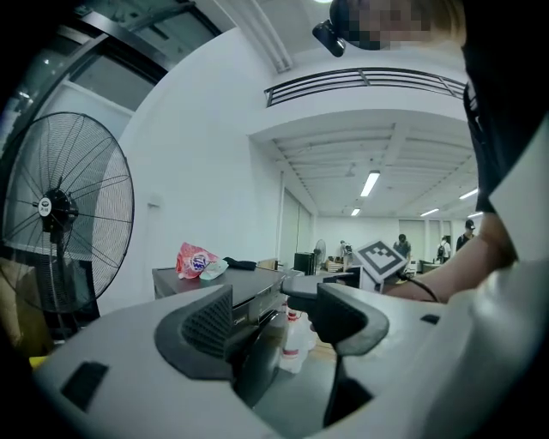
Could you estimate how far pixel <327, 262> is from the camera? around 4.53 m
how far away is pixel <346, 175> from the camera in this shot around 2.07 m
Depth-wise, which is further back, pixel <256, 207> or pixel <310, 201>? pixel <310, 201>
Pixel <220, 255> is how far from the camera? around 1.23 m
I'd like to know which is nearer the camera: pixel <171, 129> or pixel <253, 321>. pixel <253, 321>
